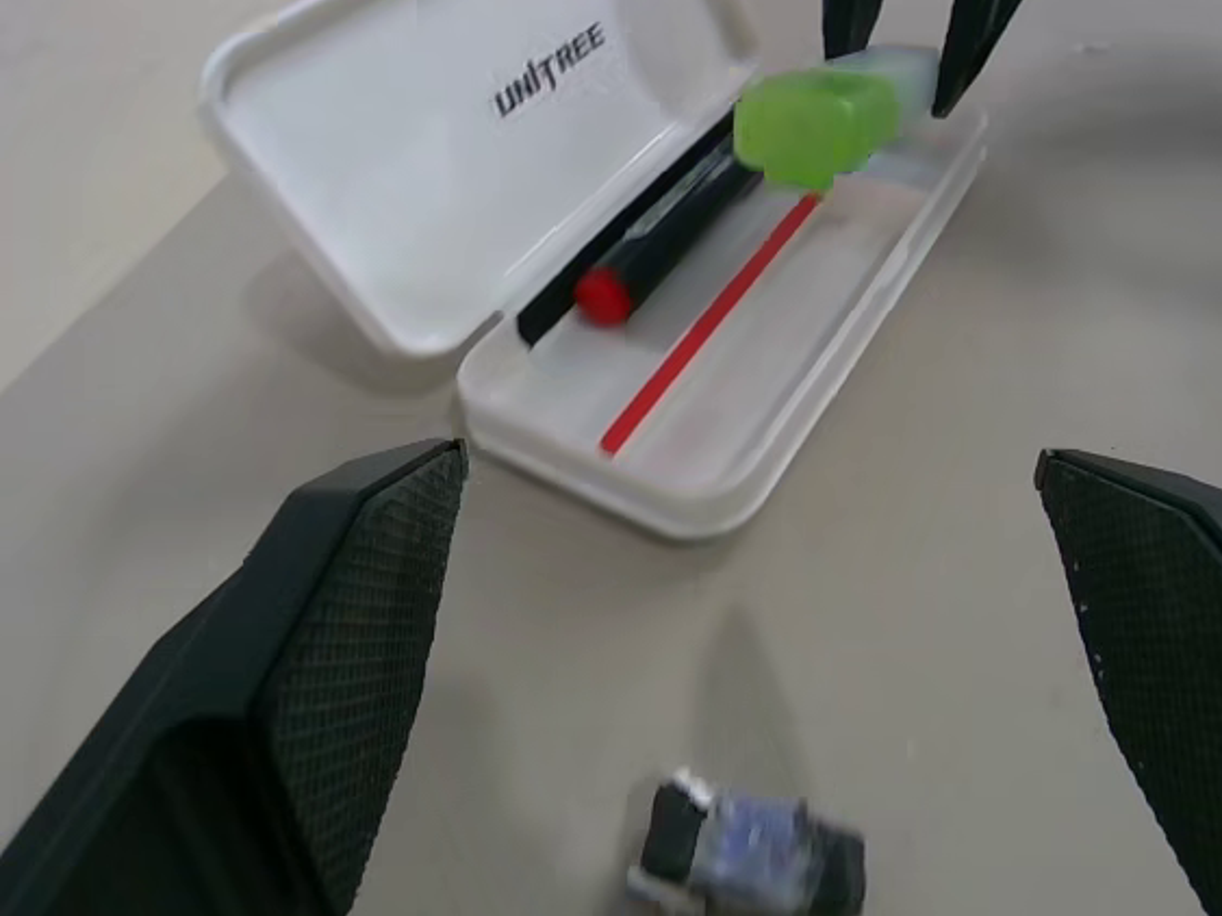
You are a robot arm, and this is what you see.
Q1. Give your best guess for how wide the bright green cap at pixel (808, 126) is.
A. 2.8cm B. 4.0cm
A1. A

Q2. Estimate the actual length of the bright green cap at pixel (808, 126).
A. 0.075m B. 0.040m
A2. B

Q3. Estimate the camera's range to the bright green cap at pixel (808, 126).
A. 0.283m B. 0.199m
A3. B

